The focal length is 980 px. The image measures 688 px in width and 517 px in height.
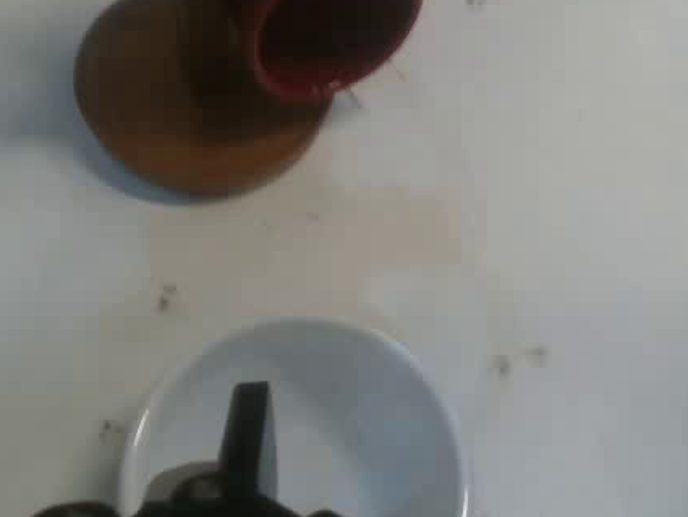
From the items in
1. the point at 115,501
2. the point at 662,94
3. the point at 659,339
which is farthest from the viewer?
the point at 662,94

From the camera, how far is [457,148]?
22.34 inches

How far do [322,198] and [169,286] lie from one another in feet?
0.325

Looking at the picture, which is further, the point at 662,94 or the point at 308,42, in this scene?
the point at 662,94

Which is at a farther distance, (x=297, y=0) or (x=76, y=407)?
(x=297, y=0)

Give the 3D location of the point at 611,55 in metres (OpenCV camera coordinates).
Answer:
(0.162, -0.124, 0.603)

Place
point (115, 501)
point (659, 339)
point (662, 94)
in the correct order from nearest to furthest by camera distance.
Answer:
1. point (115, 501)
2. point (659, 339)
3. point (662, 94)

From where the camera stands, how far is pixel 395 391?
0.457m

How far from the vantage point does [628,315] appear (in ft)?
1.730

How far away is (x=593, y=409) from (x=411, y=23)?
0.220 m

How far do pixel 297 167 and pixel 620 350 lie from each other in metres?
0.201

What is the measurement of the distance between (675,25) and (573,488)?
30.3 cm

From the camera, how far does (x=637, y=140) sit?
57.7 centimetres

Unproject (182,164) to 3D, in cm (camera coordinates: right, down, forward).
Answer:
(-8.9, -5.1, 53.1)

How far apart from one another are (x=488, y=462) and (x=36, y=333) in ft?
0.780

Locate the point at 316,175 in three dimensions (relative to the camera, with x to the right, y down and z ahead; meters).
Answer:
(-0.016, -0.047, 0.554)

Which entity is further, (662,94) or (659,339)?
(662,94)

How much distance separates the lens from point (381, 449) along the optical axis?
18.33 inches

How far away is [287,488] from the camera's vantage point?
46.7 cm

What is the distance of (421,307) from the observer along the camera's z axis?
1.713 ft

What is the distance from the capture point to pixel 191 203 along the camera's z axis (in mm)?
541

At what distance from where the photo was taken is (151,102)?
543 mm

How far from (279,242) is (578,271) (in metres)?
0.163
